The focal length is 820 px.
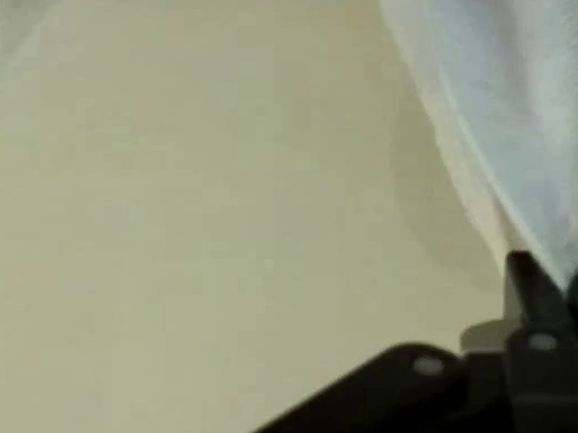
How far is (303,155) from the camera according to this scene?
38.5 cm

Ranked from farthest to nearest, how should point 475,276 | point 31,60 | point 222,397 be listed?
1. point 31,60
2. point 222,397
3. point 475,276

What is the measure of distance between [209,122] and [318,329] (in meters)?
0.149

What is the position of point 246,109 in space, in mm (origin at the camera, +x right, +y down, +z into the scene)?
(-21, -55, 425)

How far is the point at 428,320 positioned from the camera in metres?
0.305

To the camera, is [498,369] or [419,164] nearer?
[498,369]

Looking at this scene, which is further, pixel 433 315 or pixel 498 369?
pixel 433 315

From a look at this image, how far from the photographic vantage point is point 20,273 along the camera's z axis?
46.4 centimetres

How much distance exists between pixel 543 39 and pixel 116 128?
0.347 m

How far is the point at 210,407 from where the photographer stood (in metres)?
0.345

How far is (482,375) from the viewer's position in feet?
0.410

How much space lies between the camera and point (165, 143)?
0.448m

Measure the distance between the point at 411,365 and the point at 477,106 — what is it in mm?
67

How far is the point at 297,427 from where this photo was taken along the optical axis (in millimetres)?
107

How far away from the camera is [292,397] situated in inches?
12.73

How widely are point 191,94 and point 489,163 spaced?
315 mm

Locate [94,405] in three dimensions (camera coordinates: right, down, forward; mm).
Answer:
(-85, 84, 383)

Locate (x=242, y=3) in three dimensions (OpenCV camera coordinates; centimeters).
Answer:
(-2.5, -12.0, 47.1)

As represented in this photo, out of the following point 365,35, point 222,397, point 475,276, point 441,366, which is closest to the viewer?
point 441,366

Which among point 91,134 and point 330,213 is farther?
point 91,134

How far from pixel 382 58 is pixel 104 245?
169mm

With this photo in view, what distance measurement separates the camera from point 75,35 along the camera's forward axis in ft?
1.823

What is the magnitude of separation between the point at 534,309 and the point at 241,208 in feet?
0.859
